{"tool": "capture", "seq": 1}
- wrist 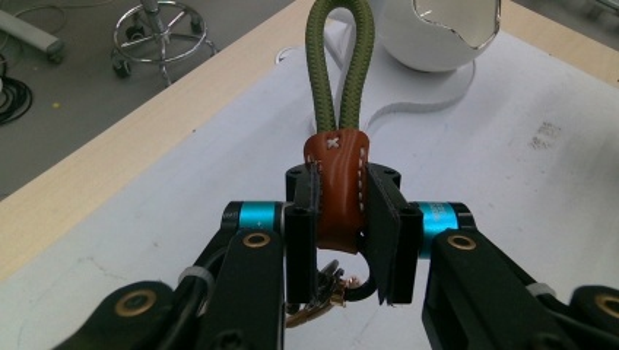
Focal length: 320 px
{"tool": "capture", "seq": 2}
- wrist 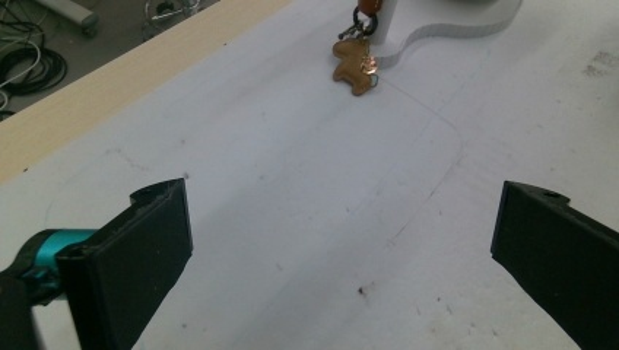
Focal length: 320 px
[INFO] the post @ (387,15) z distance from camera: 282 mm
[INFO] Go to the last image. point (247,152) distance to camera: 258 mm
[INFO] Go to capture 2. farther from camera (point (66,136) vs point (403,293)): point (66,136)
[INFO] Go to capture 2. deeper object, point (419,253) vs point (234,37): point (234,37)
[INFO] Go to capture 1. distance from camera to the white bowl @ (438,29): 297 mm
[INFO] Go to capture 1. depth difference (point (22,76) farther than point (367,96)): 770 mm
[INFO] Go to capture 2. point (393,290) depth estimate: 213 mm
